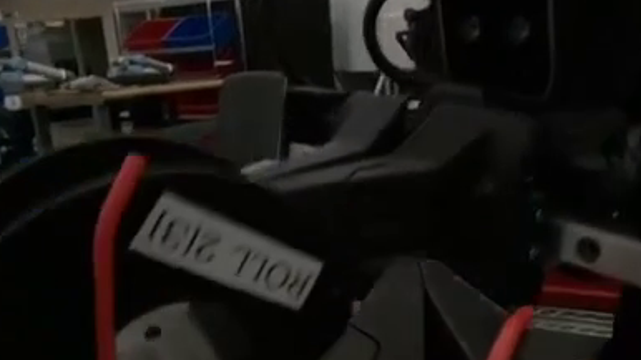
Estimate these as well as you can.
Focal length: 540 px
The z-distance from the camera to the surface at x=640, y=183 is 11.9 cm.
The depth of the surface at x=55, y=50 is 515.7 cm.
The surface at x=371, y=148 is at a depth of 14.7 cm.
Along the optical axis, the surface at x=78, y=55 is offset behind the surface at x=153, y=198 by 512.6 cm.
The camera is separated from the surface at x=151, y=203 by 10.4 cm.
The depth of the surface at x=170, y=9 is 524.0 cm.
